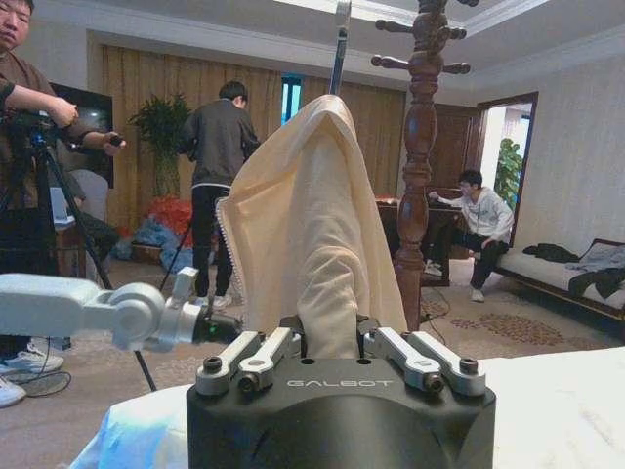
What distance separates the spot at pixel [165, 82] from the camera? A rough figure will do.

444 cm

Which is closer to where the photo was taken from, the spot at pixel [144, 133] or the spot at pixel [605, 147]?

the spot at pixel [605, 147]

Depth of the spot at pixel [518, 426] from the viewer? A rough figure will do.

70 cm

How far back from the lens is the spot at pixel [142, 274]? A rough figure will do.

349 cm

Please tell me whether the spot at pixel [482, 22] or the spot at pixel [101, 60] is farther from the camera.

the spot at pixel [101, 60]

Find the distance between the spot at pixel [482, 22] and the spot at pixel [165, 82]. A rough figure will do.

343 cm

